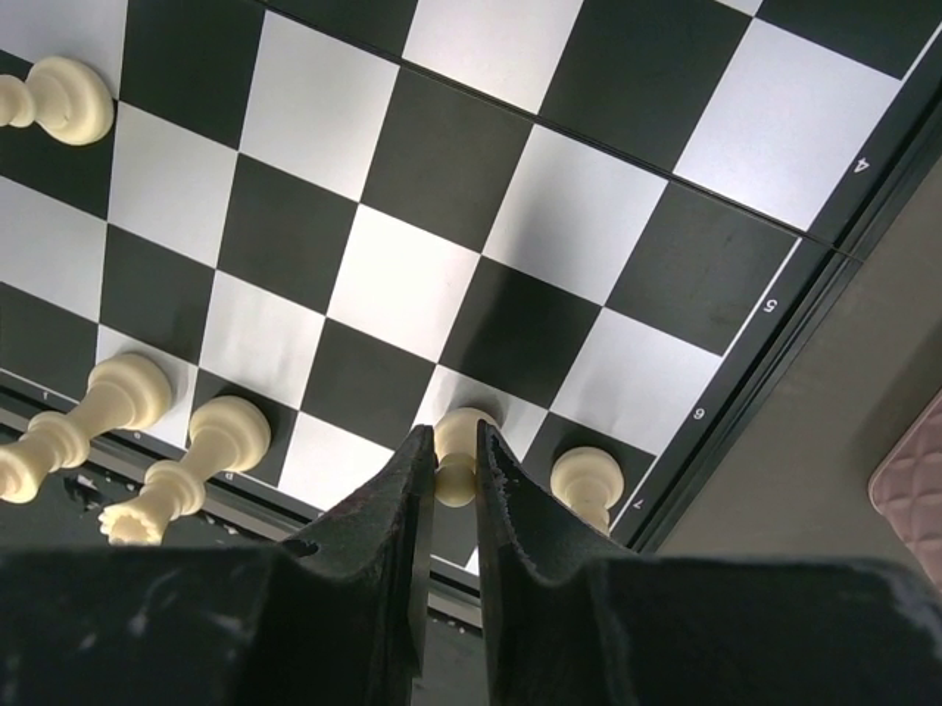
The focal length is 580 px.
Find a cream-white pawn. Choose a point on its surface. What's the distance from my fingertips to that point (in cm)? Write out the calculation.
Where the fingertips would meet: pixel (456, 436), depth ≈ 14.9 cm
Cream-white pawn: pixel (64, 96), depth ≈ 14.4 cm
Forward = object depth - fingertip depth = 14.4 - 14.9 = -0.5 cm
Right of the fingertips ≈ -9.9 cm
Down from the fingertips ≈ -8.6 cm
Straight-line distance = √(forward² + right² + down²) = √((-0.5)² + (-9.9)² + (-8.6)²) = 13.1 cm
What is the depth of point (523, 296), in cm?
15.7
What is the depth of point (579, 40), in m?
0.130
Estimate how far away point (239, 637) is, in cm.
3.1
